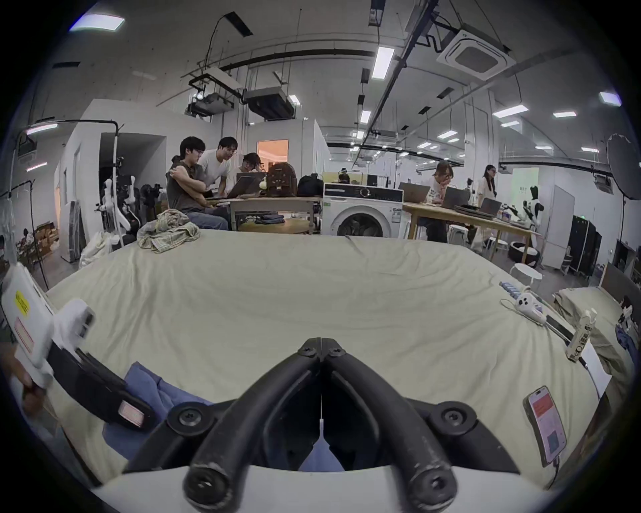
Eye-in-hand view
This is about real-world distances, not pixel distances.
The Euclidean distance from the spot at pixel (433, 303) to the spot at pixel (454, 160) measures 8.82 m.
distance from the spot at pixel (398, 369) to the spot at pixel (253, 136) is roughly 6.88 m
As far as I can tell, the spot at pixel (454, 160) is 6.01 m from the camera.
From the camera's viewpoint, the farther of the spot at pixel (433, 303) and the spot at pixel (341, 113) is the spot at pixel (341, 113).
As far as I can tell, the spot at pixel (398, 369) is 0.24 m from the camera.
